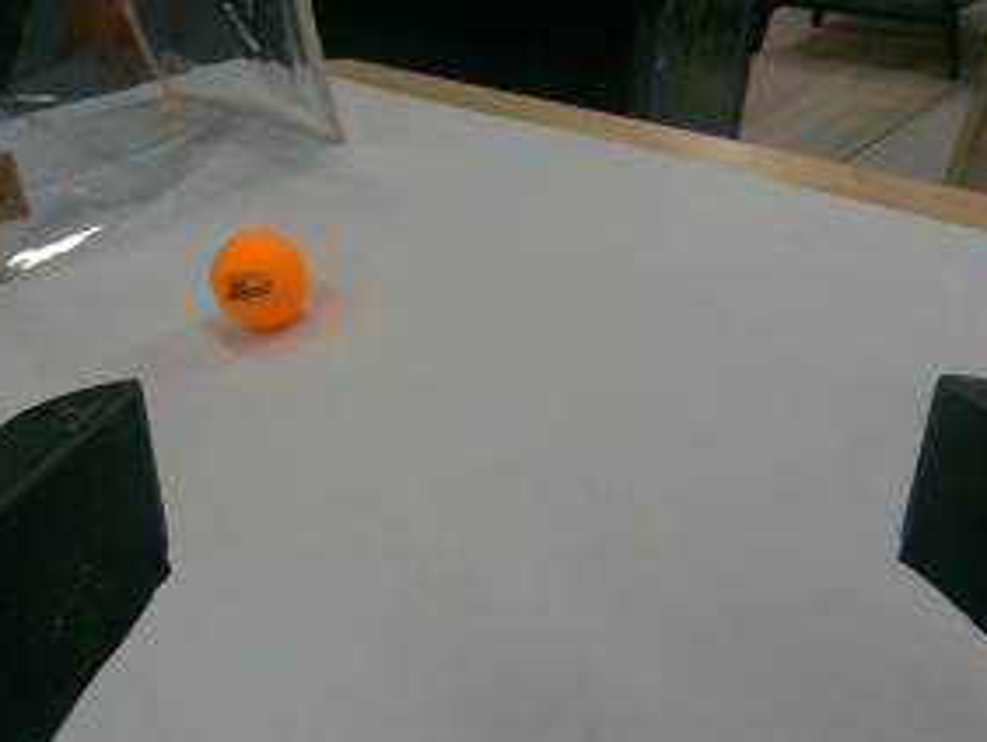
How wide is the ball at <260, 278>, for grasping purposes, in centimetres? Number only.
3.9
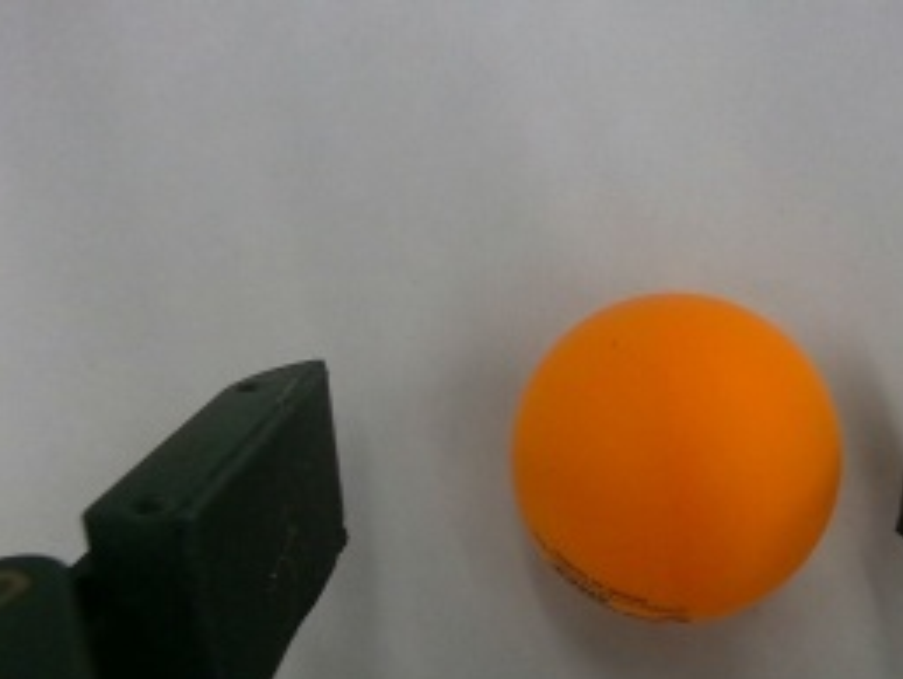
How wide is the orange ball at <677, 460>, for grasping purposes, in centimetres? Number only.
3.7
